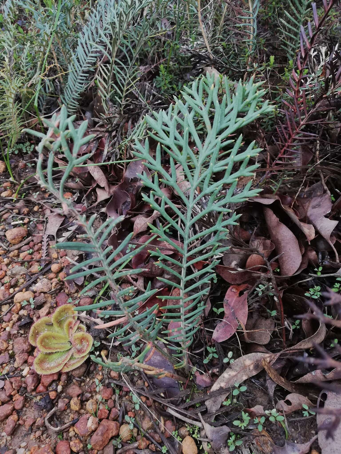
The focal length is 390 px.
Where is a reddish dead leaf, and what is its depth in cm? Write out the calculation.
Position in the image: (283, 244)
Endpoints: (268, 208), (294, 271)
Size in pixels = √((294 - 268)² + (271 - 208)²) = 68 px
Physical size ≈ 5.7 cm
Depth = focal length × physical size / size in pixels = 390 × 5.7 / 68 = 32.7 cm
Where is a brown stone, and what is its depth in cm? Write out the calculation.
Position in the image: (104, 433)
Endpoints: (92, 448), (116, 421)
Size in pixels = √((116 - 92)² + (448 - 421)²) = 36 px
Physical size ≈ 2.6 cm
Depth = focal length × physical size / size in pixels = 390 × 2.6 / 36 = 28.2 cm
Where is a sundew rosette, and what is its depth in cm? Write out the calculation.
Position in the image: (59, 341)
Endpoints: (50, 373), (70, 304)
Size in pixels = √((70 - 50)² + (373 - 304)²) = 72 px
Physical size ≈ 5.7 cm
Depth = focal length × physical size / size in pixels = 390 × 5.7 / 72 = 30.9 cm
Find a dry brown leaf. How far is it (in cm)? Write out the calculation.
Position in the image: (237, 376)
Endpoints: (206, 405), (263, 353)
Size in pixels = √((263 - 206)² + (405 - 353)²) = 77 px
Physical size ≈ 5.8 cm
Depth = focal length × physical size / size in pixels = 390 × 5.8 / 77 = 29.4 cm
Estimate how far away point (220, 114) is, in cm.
24.0
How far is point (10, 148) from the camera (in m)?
0.44
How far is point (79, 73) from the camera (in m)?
0.41
